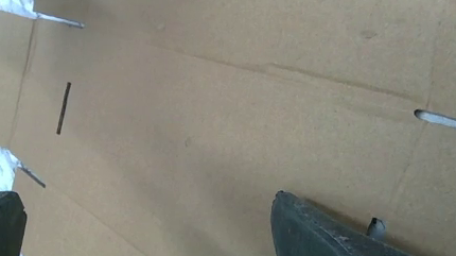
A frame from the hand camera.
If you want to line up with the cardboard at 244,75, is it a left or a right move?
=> Right
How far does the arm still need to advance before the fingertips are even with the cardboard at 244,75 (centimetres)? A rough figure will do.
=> Approximately 5 cm
